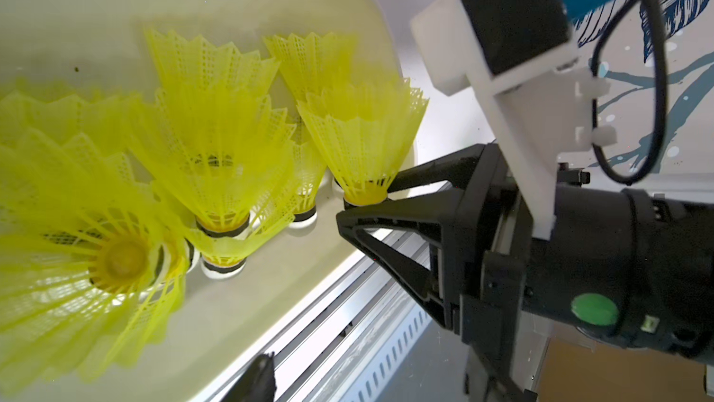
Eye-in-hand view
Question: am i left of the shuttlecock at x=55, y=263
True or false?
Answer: false

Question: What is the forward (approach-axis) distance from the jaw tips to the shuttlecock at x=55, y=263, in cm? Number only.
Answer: 3.1

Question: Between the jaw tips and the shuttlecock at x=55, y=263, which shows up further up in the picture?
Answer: the shuttlecock at x=55, y=263

